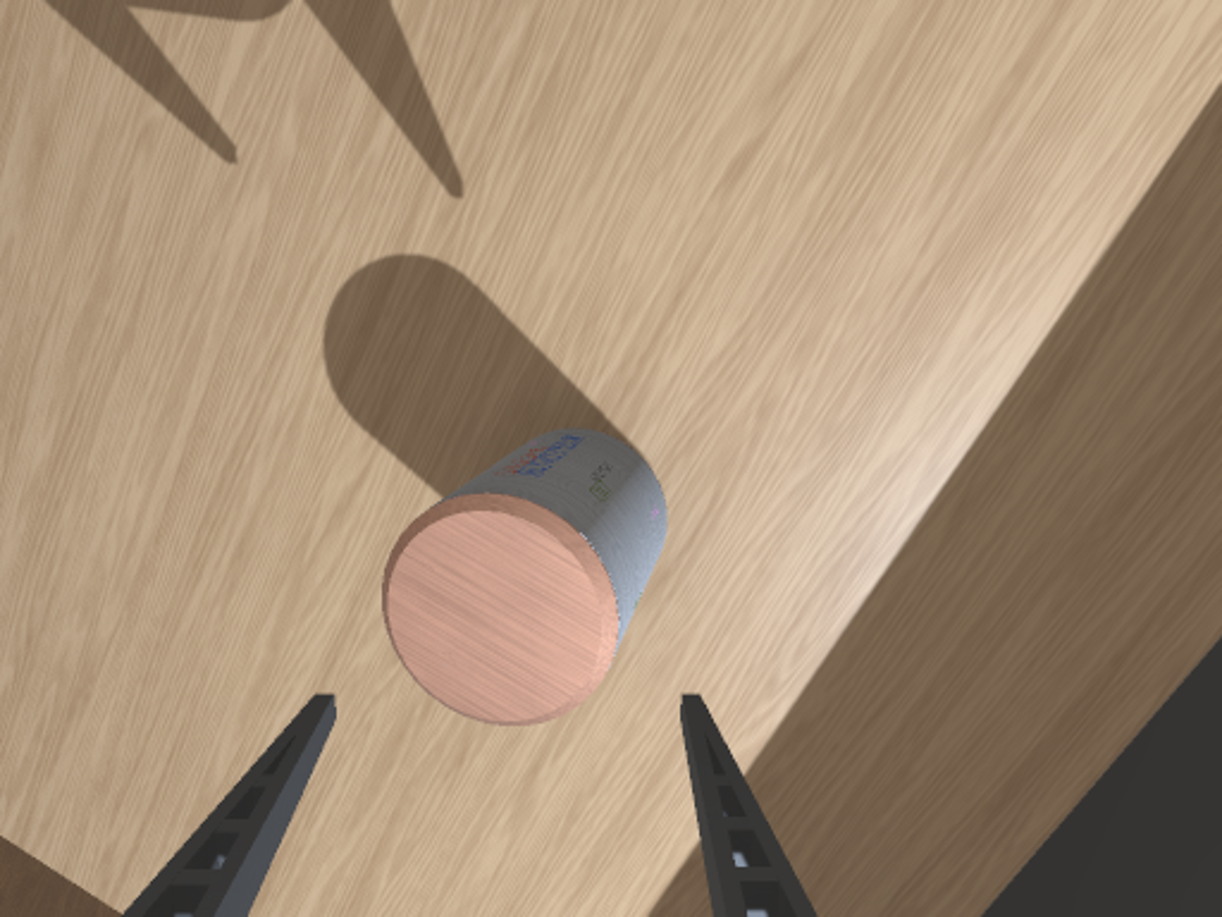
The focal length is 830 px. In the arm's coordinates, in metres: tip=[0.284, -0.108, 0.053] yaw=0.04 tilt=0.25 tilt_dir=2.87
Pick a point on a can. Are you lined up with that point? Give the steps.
Can: pixel (526, 579)
Where the gripper would land: (591, 577)
Offset right in the image ≈ -0.019 m
Offset up in the image ≈ -0.001 m
Image right, in the arm's axes = (cos(yaw), sin(yaw)) = (cos(0.04), sin(0.04)) = (0.999, 0.040)
Image up, in the arm's axes = (-sin(yaw), cos(yaw)) = (-0.040, 0.999)
Move = offset right * image right + offset up * image up = -0.019 * (0.999, 0.040) + (-0.001) * (-0.040, 0.999) = (-0.019, -0.002) m
Goal = tip + move = (0.284, -0.108) + (-0.019, -0.002) = (0.265, -0.110) m
Length of the move = sqrt((-0.019)^2 + (-0.002)^2) = 0.019 m
Lined up (within 0.02 m)? 0.019 < 0.02, so yes
